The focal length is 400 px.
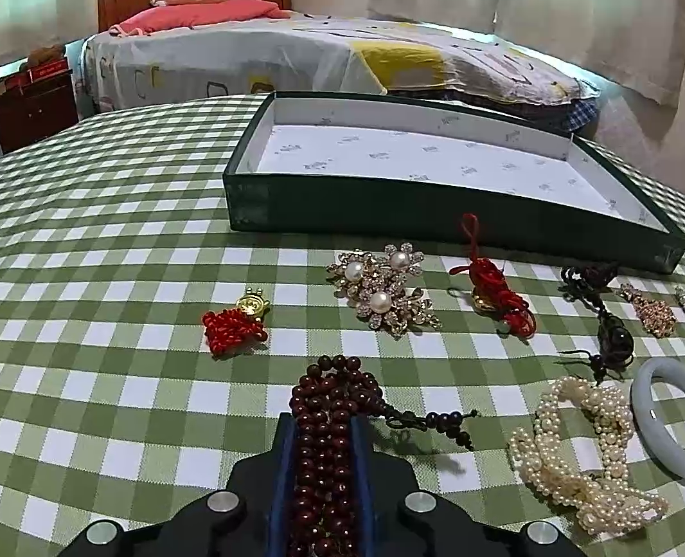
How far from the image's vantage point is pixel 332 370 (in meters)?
0.137

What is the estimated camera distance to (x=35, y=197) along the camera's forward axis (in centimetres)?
25.9

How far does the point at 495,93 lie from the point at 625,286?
79.2 cm

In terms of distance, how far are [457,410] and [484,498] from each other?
3.6 cm

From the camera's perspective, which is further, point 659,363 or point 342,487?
point 659,363

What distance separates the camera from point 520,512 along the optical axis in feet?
0.348

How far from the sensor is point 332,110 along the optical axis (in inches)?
14.59

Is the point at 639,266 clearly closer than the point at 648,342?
No

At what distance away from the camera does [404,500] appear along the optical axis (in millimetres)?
72

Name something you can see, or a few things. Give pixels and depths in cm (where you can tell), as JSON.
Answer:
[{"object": "green box", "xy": [439, 206], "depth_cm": 20.8}, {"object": "dark red bead necklace", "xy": [329, 474]}, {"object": "checked table", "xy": [33, 364], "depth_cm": 13.4}]

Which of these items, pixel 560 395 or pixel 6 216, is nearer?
pixel 560 395

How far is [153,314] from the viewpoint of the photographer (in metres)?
0.164

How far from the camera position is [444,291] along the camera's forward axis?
191mm

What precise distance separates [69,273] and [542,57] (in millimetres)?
1953

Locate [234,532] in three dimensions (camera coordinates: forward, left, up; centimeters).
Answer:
(6.3, 2.1, -4.9)

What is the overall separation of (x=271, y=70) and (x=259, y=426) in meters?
0.713

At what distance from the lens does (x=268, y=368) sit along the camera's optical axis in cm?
14.7

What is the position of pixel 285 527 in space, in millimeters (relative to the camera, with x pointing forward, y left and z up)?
(68, 11, -50)
